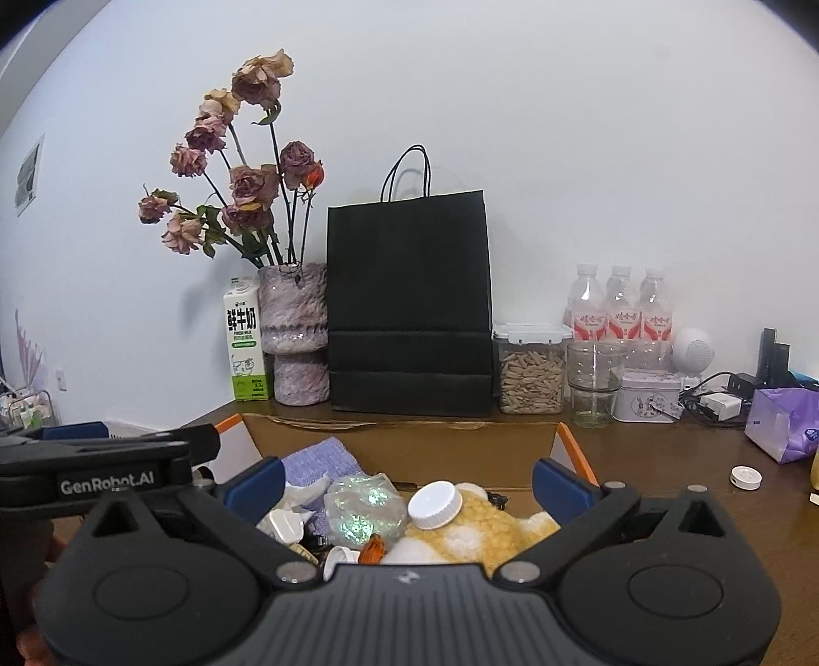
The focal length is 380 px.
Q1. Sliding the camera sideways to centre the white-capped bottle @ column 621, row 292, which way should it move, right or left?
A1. right

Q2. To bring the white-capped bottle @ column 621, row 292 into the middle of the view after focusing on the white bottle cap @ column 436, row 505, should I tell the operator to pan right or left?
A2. right

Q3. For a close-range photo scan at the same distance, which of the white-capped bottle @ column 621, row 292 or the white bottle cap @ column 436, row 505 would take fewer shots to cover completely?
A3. the white bottle cap

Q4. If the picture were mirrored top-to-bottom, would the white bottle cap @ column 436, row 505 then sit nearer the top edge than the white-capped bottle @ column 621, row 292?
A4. yes

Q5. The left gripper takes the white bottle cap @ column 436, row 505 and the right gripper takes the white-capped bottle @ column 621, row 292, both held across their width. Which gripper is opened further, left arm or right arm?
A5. right arm

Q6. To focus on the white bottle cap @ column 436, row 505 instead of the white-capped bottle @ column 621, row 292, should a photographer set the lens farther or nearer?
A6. nearer

